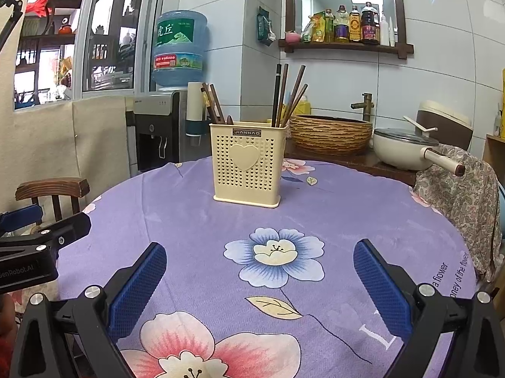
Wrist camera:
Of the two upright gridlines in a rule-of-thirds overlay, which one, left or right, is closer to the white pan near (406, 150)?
right
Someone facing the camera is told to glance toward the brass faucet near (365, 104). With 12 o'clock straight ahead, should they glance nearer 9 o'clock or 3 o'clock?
9 o'clock
